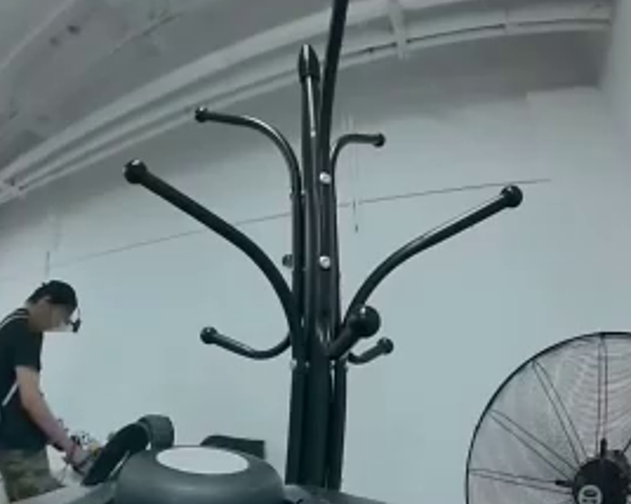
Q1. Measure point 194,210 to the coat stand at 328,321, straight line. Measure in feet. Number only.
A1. 0.5

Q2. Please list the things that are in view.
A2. A black coat stand, a fan, a person in a cap, and a dark rounded object with a pale top are in view.

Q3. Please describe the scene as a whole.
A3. A black coat stand with several curved, ball-tipped arms rises in the centre of a room with pale walls. On the left, a person in a dark cap and dark shirt looks down towards their hands, while part of a fan with a wire guard is visible at the lower right. A dark rounded object with a pale circular top is in the foreground.

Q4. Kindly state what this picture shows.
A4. The picture shows a black coat stand with curved arms in a room with pale walls, with a person to the left and a fan to the right.

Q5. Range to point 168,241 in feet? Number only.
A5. 6.7

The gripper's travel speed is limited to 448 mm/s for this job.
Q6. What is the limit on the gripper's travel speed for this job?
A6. 448 mm/s

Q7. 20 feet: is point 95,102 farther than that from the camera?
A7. no

